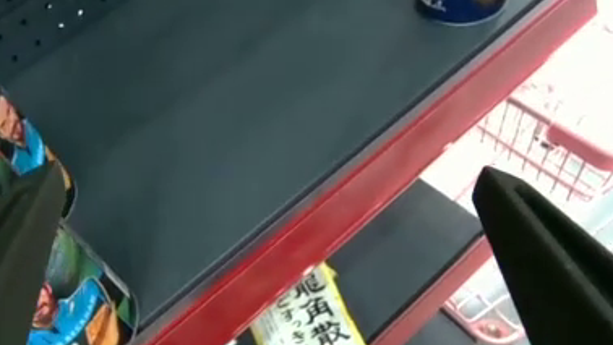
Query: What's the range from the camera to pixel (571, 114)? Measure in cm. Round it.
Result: 62 cm
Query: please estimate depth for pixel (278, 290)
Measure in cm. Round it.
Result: 35 cm
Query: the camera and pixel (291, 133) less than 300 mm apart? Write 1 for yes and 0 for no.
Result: 0
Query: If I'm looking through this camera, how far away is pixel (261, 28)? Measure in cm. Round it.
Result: 46 cm
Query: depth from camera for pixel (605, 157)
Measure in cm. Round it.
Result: 59 cm
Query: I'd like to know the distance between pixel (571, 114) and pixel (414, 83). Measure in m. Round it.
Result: 0.31 m
